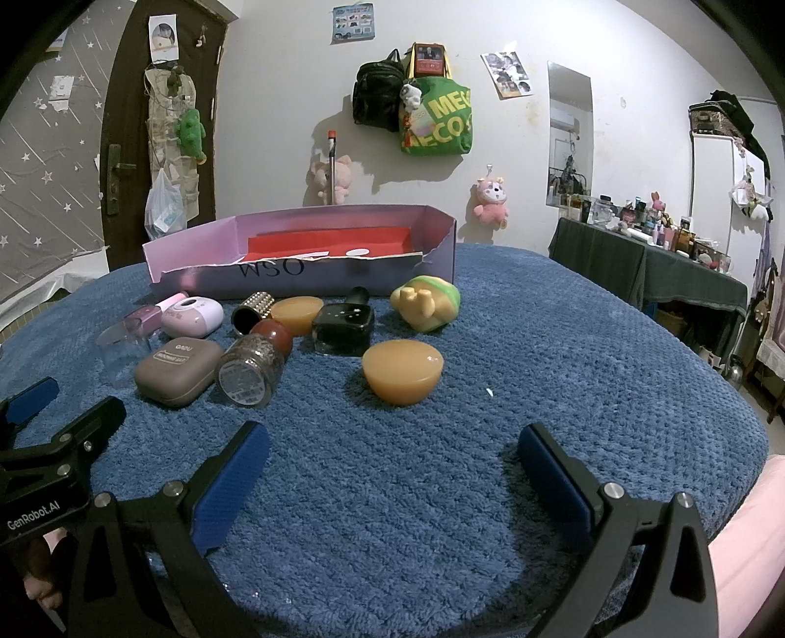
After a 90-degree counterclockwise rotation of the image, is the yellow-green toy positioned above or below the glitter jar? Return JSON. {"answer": "above"}
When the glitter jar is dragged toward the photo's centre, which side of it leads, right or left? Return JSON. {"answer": "right"}
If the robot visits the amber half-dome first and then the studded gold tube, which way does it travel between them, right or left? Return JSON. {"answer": "left"}
